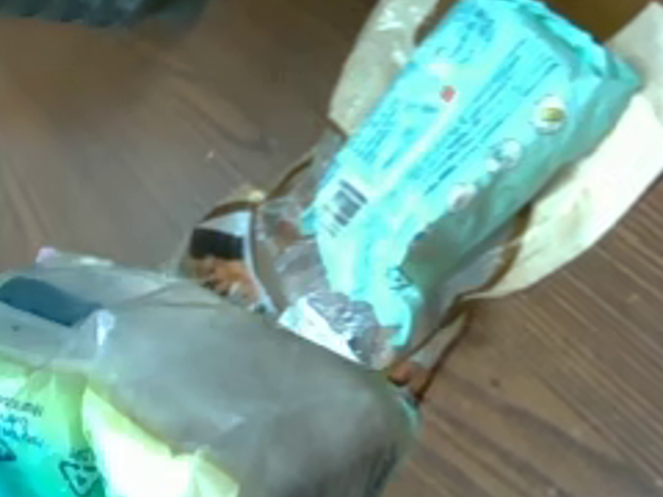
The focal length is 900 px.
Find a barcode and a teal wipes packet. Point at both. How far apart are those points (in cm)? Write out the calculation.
Barcode: at (349, 200), depth ≈ 33.3 cm
Teal wipes packet: at (509, 92), depth ≈ 29.5 cm
Offset across the image ≈ 5.8 cm
Depth offset = 33.3 − 29.5 = 3.8 cm
Straight-line distance = √(offset across the image² + depth offset²) = √(5.8² + 3.8²) = 6.9 cm
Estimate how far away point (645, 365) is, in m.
0.29
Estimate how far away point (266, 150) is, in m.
0.47
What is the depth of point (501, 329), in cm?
33.5
